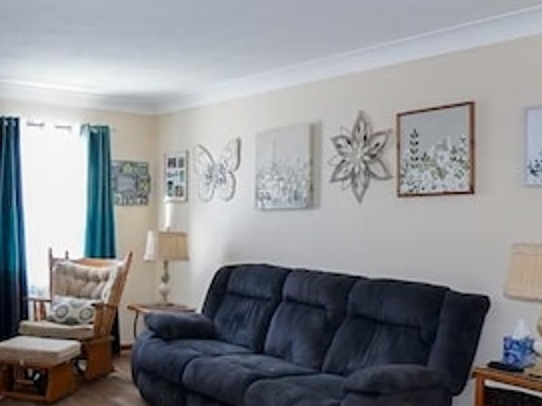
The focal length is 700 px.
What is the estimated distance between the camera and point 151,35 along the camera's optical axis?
437cm

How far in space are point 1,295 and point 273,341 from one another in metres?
2.61

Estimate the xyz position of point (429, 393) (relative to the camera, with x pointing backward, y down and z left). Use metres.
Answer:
(-3.60, 1.00, -0.83)

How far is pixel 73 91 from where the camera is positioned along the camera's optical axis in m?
6.38

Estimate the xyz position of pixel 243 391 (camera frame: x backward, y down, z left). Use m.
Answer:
(-3.87, 1.06, 0.16)

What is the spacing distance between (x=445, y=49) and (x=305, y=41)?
871 millimetres

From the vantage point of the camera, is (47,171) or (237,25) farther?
(47,171)

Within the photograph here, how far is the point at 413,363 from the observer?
12.5 ft

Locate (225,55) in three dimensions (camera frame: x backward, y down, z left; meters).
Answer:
(-4.89, -1.01, 0.31)

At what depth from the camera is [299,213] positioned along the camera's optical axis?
17.2 ft

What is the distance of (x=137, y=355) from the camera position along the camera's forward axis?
489cm

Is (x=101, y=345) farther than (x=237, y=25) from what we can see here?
Yes

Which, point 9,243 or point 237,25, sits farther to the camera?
point 9,243

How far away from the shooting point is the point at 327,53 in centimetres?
478

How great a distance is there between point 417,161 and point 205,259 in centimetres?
265

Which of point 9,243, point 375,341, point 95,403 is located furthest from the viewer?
point 9,243

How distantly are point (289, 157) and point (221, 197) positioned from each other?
41.4 inches

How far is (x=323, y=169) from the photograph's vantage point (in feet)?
16.6

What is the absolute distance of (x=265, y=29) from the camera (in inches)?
166

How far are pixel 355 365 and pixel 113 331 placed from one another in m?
3.03

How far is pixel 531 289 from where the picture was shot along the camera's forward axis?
3211mm

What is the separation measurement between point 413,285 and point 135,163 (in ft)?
12.2

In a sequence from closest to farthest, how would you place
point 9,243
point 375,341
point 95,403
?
point 375,341 < point 95,403 < point 9,243
